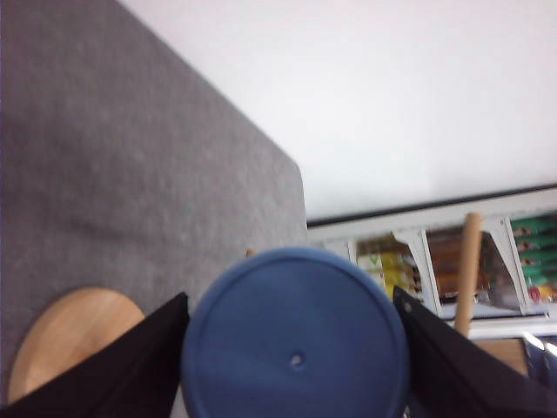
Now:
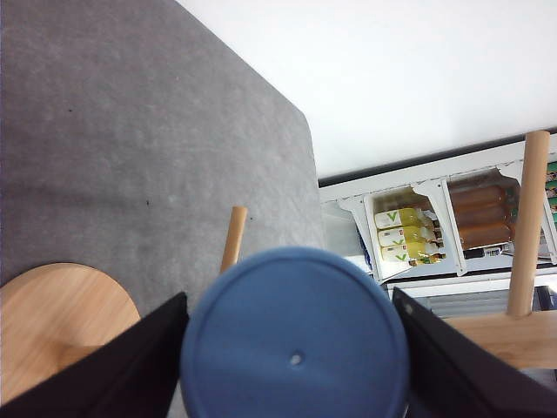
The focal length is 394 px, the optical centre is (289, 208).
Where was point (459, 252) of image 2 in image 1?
[435, 300]
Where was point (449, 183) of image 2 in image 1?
[428, 232]
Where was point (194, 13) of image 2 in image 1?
[211, 79]
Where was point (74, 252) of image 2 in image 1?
[106, 279]
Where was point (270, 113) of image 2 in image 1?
[268, 163]
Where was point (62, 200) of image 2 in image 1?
[101, 236]
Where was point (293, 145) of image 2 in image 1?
[286, 192]
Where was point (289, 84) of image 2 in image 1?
[286, 138]
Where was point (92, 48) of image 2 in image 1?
[132, 111]
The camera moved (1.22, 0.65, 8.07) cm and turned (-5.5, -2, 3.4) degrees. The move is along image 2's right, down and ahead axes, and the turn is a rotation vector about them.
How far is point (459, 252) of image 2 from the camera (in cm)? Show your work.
Same point in image 1: (435, 300)
Lens distortion: small
With the camera's turn undone = (435, 300) rotated by (5.5, 2, -3.4) degrees = (452, 253)
Shift in x = 452 - 459 = -7 px, too small to triangulate
Depth by eye ≈ 143.9 cm
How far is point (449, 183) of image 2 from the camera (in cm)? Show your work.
Same point in image 1: (428, 232)
Lens distortion: small
With the camera's turn undone = (428, 232) rotated by (5.5, 2, -3.4) degrees = (444, 185)
Shift in x = 444 - 449 = -5 px, too small to triangulate
Depth by eye ≈ 155.9 cm
